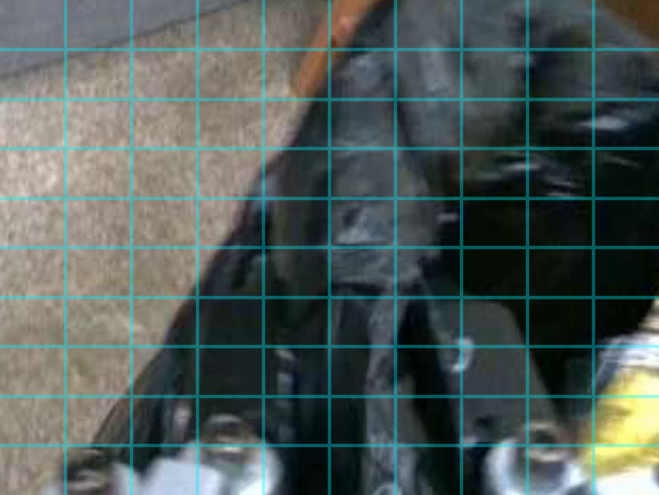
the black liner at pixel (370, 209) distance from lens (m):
0.124
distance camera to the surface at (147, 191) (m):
0.447
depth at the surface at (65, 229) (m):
0.403
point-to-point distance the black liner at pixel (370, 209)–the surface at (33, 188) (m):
0.331
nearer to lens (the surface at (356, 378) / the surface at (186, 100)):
surface at (356, 378)
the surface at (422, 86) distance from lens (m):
0.140
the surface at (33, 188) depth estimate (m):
0.399
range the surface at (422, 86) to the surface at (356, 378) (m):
0.055
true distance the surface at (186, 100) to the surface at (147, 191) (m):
0.074
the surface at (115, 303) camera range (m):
0.399
